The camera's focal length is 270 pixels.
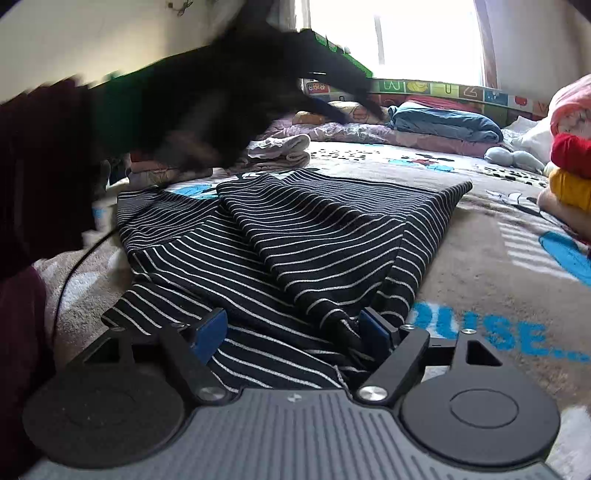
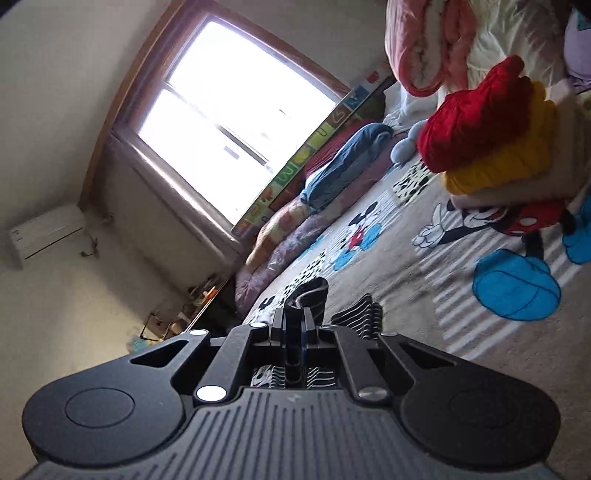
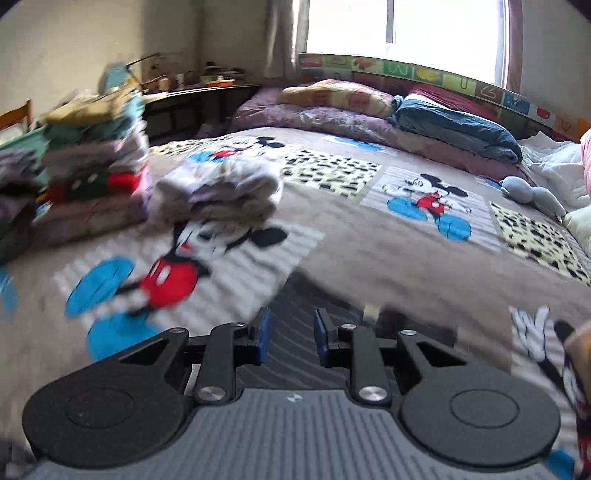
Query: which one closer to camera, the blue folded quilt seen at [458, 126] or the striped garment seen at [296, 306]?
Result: the striped garment
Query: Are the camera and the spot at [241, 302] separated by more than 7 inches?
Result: yes
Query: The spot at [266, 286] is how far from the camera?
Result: 12.4 inches
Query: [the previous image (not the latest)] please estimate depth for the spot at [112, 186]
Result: 82.8 inches
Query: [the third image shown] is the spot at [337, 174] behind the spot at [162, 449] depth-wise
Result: yes
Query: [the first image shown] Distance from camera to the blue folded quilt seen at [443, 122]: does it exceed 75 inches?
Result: no
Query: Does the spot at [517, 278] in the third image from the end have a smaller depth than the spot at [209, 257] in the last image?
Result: yes
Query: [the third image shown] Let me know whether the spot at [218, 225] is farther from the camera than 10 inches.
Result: yes
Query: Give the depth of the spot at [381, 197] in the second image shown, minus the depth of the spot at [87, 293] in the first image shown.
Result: 27.9 inches
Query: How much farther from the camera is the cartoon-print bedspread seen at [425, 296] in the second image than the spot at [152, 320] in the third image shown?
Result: 2.6 inches
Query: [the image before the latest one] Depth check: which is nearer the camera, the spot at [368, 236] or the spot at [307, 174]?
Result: the spot at [368, 236]
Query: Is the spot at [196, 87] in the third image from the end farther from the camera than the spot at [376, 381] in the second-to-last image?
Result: yes
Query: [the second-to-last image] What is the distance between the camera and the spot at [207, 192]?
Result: 80.4 inches
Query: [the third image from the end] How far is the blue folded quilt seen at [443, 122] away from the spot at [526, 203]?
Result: 36.1 inches
